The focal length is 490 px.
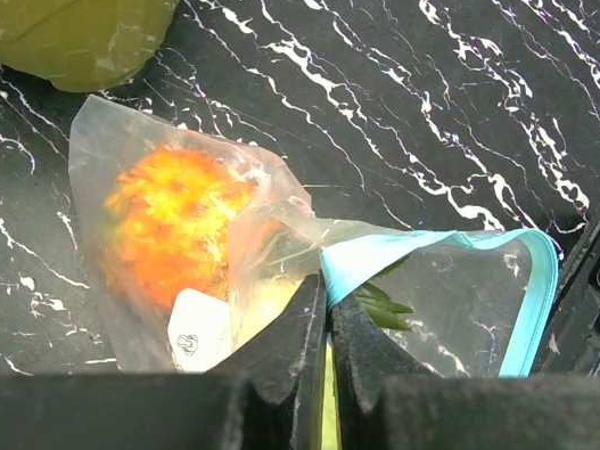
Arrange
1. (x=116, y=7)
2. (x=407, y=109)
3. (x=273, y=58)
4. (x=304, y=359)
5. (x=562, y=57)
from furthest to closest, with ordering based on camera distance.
(x=562, y=57)
(x=407, y=109)
(x=273, y=58)
(x=116, y=7)
(x=304, y=359)

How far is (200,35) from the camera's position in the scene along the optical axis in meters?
0.394

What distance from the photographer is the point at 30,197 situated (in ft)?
1.076

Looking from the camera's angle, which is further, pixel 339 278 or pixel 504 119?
pixel 504 119

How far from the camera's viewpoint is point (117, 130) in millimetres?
340

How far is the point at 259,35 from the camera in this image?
410 mm

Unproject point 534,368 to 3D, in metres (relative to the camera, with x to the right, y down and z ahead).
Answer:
(0.204, 0.125, 0.411)

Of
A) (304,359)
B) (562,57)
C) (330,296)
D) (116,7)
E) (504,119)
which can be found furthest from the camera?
(562,57)

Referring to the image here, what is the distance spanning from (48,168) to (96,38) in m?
0.100

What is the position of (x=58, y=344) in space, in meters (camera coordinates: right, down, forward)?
(-0.148, 0.074, 0.312)

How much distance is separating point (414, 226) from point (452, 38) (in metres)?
0.203

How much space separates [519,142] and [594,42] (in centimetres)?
19.4

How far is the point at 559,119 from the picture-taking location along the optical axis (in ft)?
1.623

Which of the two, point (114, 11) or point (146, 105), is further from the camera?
point (146, 105)

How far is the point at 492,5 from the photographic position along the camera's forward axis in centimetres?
50.4

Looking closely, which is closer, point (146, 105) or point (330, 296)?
point (330, 296)

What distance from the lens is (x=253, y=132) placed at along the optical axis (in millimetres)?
387

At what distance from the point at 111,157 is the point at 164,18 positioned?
0.097 meters

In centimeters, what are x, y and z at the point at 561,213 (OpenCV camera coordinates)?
(25.7, -1.1, 46.3)

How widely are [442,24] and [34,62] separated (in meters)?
0.359

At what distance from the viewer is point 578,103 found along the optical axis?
51.0 centimetres

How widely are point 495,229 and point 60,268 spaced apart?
34.8cm

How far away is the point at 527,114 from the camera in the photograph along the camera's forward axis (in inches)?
18.93
